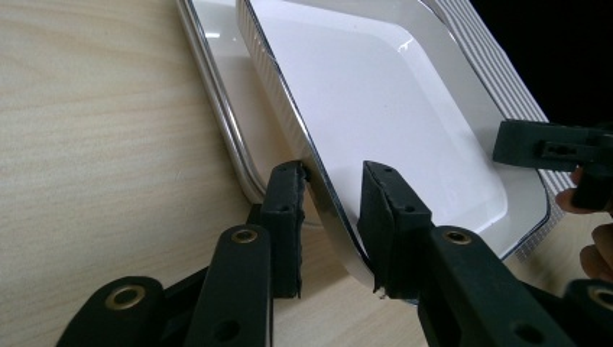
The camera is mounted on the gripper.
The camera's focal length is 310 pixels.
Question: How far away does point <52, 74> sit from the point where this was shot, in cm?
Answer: Roughly 11.6 cm.

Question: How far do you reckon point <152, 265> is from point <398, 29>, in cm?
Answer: roughly 21.5 cm

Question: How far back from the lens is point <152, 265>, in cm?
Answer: Its depth is about 10.7 cm.

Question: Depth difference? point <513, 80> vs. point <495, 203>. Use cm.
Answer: I'd say 26.7 cm.

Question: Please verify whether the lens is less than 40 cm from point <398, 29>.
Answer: yes

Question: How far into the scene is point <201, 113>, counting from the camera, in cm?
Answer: Depth: 14.4 cm.

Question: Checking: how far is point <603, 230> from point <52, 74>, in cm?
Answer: I'd say 30.0 cm.

